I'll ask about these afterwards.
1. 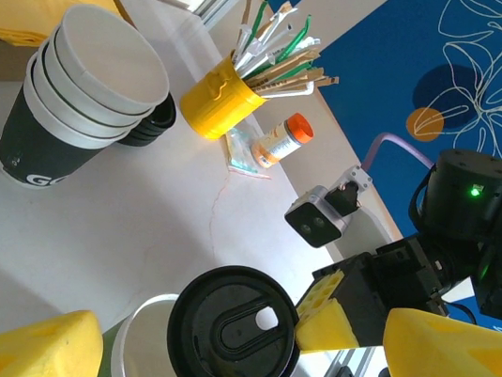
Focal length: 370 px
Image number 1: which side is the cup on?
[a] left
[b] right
a
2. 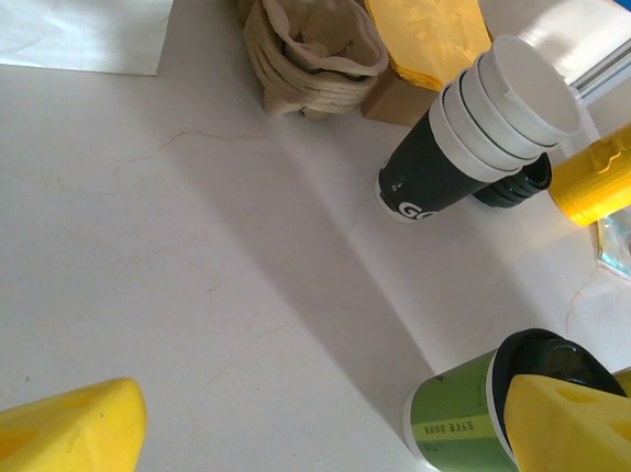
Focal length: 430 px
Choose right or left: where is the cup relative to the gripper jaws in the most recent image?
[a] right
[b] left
a
